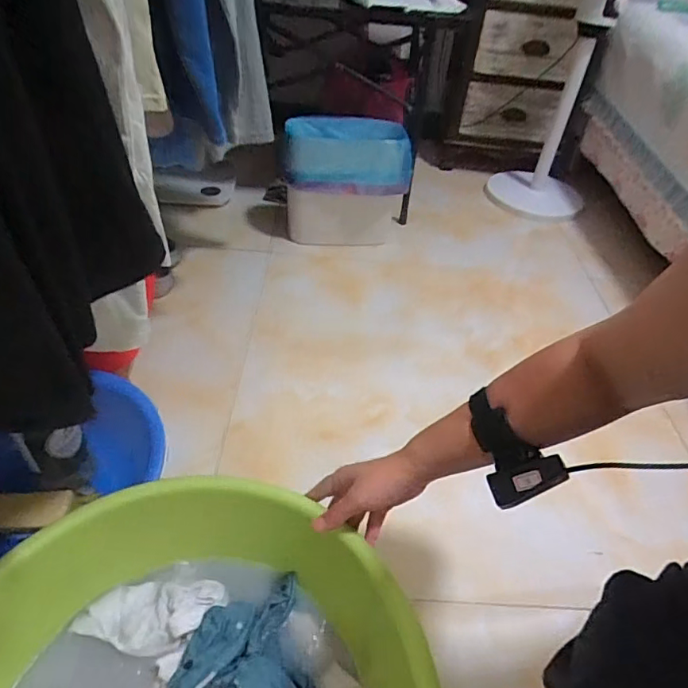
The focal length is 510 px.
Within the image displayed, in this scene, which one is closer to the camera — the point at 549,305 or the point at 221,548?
the point at 221,548

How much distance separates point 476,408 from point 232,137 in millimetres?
620

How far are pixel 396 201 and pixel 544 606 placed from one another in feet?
2.955

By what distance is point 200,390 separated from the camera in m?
0.890

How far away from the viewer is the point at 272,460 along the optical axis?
2.671ft

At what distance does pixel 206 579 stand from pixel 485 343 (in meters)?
0.701

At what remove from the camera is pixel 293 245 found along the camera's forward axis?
123.5 cm

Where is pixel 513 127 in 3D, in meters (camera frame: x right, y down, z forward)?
(0.519, -0.663, 1.571)

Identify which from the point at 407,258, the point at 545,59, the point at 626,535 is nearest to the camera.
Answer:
the point at 626,535

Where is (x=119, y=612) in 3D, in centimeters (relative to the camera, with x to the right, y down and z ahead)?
(-25.2, 30.2, 57.7)

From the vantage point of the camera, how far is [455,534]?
0.733 metres

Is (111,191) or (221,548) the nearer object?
(111,191)

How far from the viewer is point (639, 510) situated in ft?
2.463

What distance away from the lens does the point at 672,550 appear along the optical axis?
718 mm

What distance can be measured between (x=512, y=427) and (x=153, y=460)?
544mm

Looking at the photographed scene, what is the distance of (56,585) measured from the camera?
0.540 metres

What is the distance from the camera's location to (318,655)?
581 mm

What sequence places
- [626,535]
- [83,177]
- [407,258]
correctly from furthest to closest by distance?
[407,258] → [626,535] → [83,177]

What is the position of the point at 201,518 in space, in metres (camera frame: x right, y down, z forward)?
(-0.164, 0.200, 0.589)

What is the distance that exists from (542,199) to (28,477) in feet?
4.674

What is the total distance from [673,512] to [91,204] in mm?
837

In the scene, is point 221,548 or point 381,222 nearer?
point 221,548

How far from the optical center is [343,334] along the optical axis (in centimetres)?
106.0
